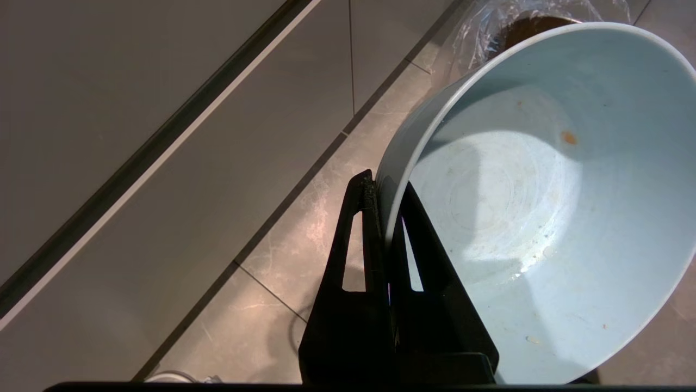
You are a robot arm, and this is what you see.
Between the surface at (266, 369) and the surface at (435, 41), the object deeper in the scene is the surface at (435, 41).
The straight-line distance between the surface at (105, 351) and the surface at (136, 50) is 375 mm.
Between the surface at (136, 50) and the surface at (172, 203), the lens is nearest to the surface at (136, 50).
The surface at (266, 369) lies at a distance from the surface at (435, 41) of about 802 mm.
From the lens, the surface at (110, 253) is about 339 mm away.
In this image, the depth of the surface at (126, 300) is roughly 409 mm.
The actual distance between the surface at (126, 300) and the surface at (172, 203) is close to 137 mm.
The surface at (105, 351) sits 432 mm from the camera.
